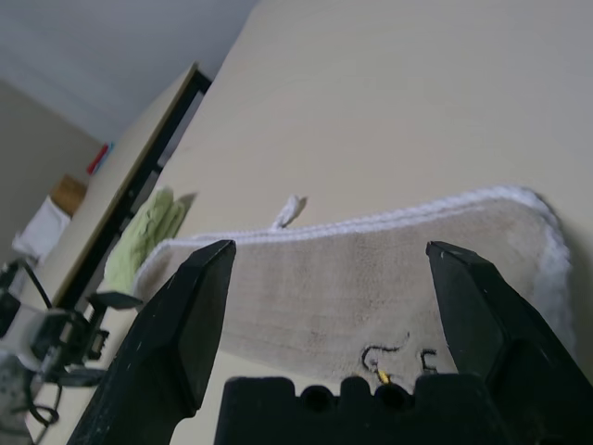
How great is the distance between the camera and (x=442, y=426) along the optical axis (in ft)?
0.190

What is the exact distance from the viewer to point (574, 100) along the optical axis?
0.219 metres

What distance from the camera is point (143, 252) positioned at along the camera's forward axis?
0.602m

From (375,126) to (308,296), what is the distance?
0.177 meters

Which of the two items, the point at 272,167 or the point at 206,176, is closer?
the point at 272,167

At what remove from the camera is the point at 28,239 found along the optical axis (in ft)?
7.412

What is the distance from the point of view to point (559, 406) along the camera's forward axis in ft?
0.212

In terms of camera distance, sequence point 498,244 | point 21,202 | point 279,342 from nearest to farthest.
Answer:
point 498,244 → point 279,342 → point 21,202

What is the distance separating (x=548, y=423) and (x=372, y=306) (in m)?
0.178

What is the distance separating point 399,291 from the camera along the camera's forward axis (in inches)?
9.20

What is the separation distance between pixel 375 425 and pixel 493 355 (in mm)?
37

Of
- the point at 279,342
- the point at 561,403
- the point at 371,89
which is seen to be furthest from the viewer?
the point at 371,89

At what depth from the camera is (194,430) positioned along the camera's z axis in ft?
1.001

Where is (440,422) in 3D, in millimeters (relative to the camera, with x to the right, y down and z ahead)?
(24, 32, 59)

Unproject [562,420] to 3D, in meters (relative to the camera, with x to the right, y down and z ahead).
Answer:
(0.047, 0.034, 0.063)

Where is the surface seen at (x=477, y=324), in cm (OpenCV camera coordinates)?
(4.5, 2.4, 8.8)

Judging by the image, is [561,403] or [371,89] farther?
[371,89]

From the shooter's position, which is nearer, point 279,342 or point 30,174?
point 279,342

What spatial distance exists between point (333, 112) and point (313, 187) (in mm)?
113

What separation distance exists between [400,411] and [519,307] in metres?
0.041

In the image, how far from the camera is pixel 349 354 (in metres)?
0.235

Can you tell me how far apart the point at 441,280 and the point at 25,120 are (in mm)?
3346

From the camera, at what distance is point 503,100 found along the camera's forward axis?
257 millimetres
